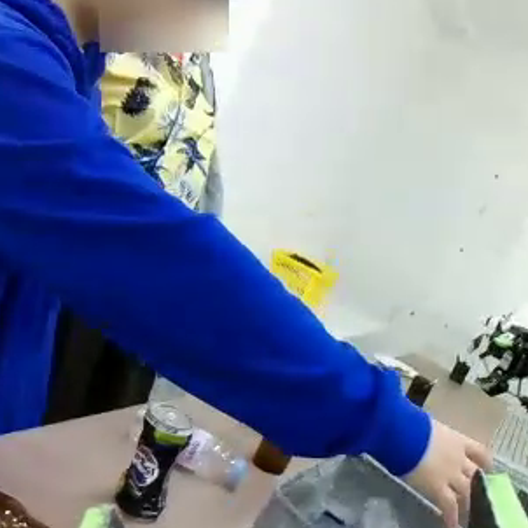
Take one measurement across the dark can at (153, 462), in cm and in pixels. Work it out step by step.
Physical size ≈ 13.8 cm
Edge pixels: (134, 518), (174, 406)
Size in the image = √((174 − 134)² + (518 − 406)²) = 119 px
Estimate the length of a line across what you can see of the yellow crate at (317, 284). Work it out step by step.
Physical size ≈ 27.0 cm
Edge pixels: (271, 259), (327, 291)
Size in the image = √((327 − 271)² + (291 − 259)²) = 64 px
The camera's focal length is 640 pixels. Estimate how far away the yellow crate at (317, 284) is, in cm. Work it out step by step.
Distance from the camera = focal length × physical size / size in the image = 640 × 27.0 / 64 = 270.0 cm
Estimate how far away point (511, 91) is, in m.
3.308
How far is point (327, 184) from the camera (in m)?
3.263
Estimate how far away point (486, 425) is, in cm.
238.1
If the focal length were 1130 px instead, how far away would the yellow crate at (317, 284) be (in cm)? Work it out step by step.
Distance from the camera = focal length × physical size / size in the image = 1130 × 27.0 / 64 = 476.7 cm
